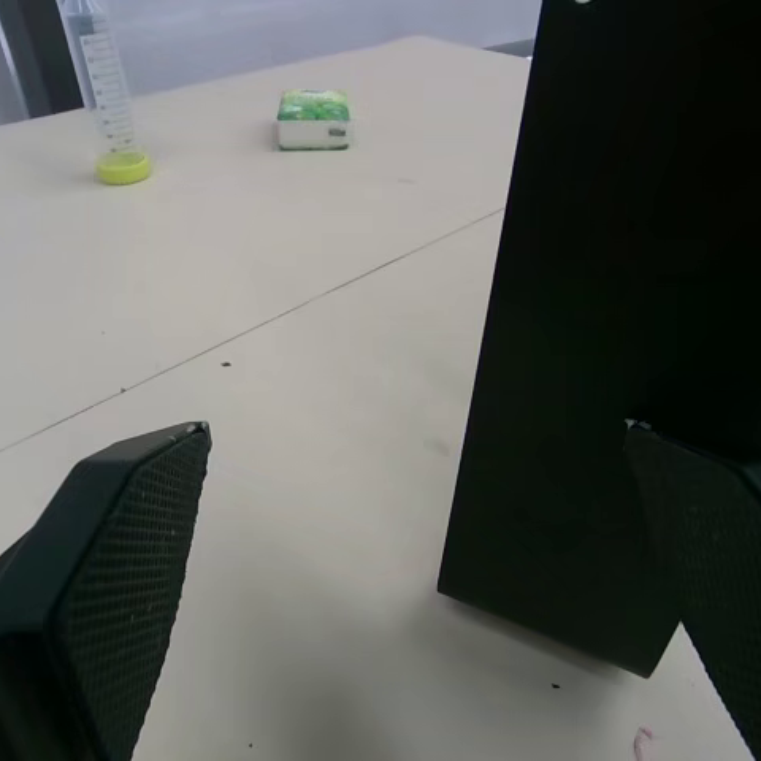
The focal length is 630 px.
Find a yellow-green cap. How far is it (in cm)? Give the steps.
Position in the image: (116, 167)
Opposite edges: (97, 168), (151, 168)
Apparent size = 151 - 97 = 54 px
Actual size ≈ 3.4 cm
Distance = focal length * actual size / apparent size = 630 * 3.4 / 54 = 39.7 cm
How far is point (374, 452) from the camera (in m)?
0.216
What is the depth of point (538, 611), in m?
0.146
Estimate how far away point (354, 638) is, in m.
0.163
